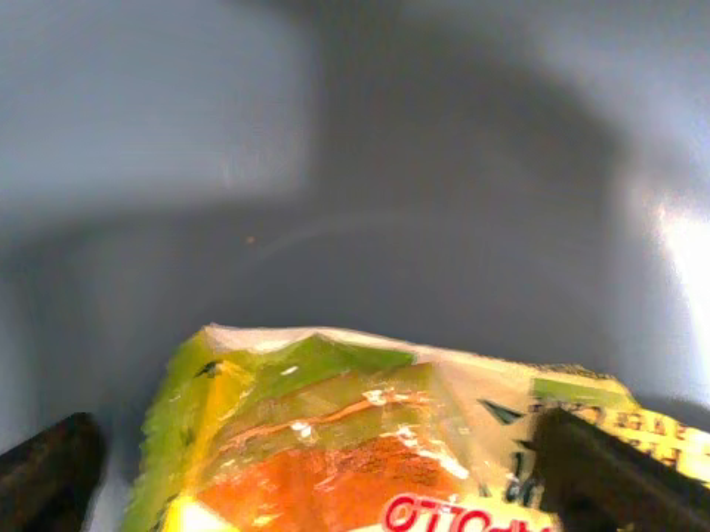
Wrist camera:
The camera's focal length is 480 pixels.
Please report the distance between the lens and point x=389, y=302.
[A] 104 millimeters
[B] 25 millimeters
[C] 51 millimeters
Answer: A
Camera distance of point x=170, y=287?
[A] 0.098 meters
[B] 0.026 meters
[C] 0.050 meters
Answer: A
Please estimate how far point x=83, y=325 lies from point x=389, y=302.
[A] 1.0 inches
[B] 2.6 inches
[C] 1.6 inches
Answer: B
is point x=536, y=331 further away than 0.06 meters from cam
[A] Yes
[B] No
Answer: A
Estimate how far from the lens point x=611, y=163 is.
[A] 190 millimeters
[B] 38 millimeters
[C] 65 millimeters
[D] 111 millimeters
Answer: D
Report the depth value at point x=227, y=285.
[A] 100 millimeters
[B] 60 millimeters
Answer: A
